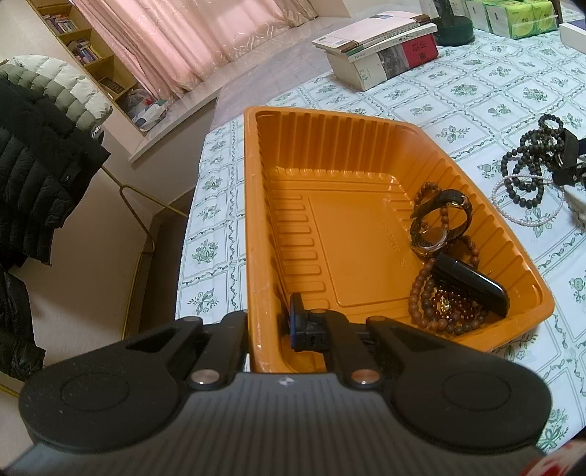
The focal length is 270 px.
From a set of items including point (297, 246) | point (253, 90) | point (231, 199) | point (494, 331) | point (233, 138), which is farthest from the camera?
point (253, 90)

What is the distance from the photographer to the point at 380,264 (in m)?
0.21

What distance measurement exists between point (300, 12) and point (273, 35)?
272 millimetres

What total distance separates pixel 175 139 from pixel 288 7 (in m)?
1.25

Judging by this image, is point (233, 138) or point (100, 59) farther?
point (100, 59)

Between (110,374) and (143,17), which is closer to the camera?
(110,374)

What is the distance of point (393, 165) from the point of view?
12.02 inches

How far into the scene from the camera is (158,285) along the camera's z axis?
1350mm

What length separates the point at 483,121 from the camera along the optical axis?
285 millimetres

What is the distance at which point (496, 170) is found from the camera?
0.781 ft

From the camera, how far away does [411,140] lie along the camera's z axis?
281 millimetres

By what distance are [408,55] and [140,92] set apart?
1.95m

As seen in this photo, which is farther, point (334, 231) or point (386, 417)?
point (334, 231)

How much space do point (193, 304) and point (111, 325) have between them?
1.10m

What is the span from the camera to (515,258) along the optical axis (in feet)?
0.51

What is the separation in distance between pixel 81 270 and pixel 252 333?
52.24 inches

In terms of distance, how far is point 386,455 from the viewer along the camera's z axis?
0.108 feet

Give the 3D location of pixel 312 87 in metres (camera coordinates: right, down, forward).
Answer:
(0.066, -0.356, 0.607)

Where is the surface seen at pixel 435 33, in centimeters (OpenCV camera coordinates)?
(36.1, -47.7, 45.2)

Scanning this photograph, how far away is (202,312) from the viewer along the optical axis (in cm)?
32.4

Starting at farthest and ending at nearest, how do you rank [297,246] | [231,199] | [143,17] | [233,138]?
[143,17] → [233,138] → [231,199] → [297,246]

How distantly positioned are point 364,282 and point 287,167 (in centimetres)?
15.4

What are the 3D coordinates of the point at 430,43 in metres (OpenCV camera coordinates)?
(0.311, -0.404, 0.421)
